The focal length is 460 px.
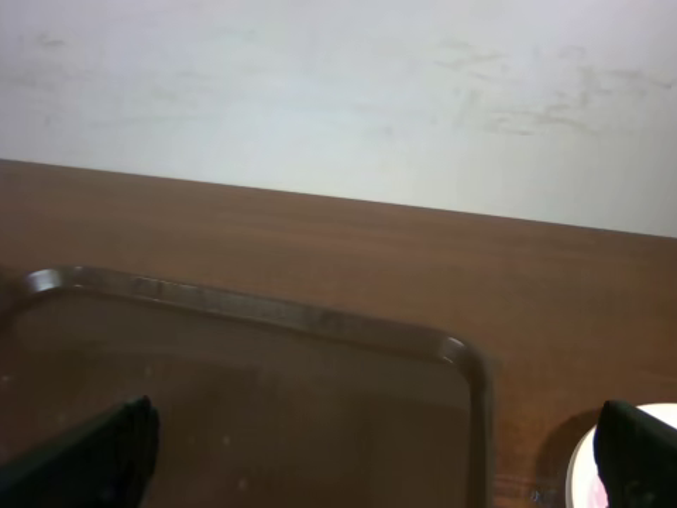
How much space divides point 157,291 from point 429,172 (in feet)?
1.20

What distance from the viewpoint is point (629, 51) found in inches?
19.37

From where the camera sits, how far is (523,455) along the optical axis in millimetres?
283

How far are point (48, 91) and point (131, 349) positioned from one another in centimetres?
48.8

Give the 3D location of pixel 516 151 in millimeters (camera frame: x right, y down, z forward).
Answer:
(229, -131, 569)

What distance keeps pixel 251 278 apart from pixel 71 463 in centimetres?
38.6

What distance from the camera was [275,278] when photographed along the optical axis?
45.8cm

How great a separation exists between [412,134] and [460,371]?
343 millimetres

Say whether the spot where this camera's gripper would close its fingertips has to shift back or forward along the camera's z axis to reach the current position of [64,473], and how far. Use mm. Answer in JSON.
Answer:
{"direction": "back", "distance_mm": 23}

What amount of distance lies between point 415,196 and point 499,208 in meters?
0.12

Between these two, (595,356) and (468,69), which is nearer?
(595,356)

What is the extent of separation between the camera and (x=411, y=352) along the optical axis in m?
0.37

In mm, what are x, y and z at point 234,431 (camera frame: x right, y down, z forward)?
(-66, 113, 298)

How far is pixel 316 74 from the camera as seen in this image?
578mm

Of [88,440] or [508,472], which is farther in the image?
[508,472]

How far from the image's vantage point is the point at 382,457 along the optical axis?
28.1cm

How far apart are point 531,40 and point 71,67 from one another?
1.952ft

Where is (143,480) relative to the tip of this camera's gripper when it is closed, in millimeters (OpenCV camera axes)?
(-46, 10, -1)

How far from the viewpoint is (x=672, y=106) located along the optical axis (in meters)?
0.51

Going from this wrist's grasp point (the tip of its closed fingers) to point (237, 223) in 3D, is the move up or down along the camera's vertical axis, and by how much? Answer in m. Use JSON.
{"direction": "up", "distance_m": 0.071}

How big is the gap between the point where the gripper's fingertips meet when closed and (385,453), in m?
0.21

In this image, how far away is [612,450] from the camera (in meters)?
0.08

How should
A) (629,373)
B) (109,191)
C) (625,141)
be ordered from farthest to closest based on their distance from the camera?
1. (109,191)
2. (625,141)
3. (629,373)

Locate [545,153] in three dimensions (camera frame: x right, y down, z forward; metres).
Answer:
(0.264, -0.129, 0.563)

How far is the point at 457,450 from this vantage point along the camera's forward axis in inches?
11.26

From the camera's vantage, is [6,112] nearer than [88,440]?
No

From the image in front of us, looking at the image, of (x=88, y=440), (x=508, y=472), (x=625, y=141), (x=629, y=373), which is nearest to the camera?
(x=88, y=440)
